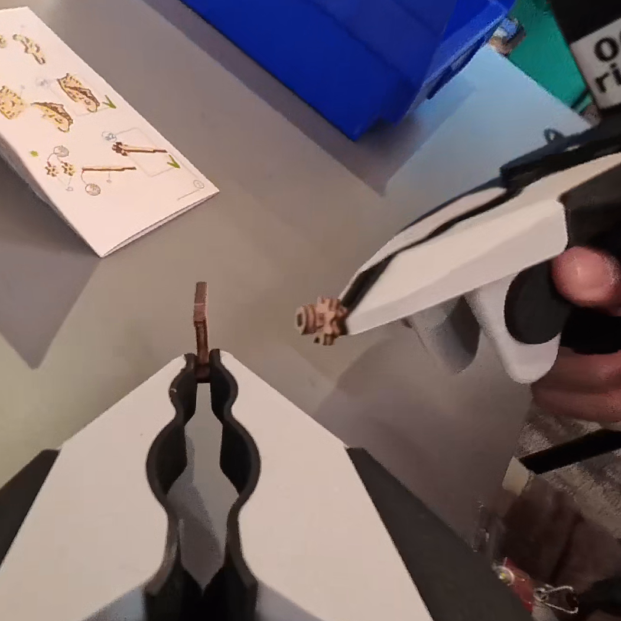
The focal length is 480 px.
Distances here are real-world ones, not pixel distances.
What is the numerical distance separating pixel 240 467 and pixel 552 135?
512mm

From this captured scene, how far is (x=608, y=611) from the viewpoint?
9.10 inches

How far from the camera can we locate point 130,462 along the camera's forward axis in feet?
0.274

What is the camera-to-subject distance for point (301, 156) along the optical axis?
1.124ft

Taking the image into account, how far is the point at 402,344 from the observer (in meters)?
0.286

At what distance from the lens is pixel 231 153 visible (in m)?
0.312

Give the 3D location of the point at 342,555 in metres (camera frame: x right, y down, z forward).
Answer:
(0.005, 0.038, 0.071)

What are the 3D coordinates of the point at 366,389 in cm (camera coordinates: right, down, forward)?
(2.7, 4.3, 25.5)

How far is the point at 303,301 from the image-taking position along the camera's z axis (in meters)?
0.270

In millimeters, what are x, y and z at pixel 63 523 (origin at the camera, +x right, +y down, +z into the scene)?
(-41, 35, 67)

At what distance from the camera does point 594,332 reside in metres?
0.185

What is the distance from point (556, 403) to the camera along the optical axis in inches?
8.89

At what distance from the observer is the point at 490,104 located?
512mm
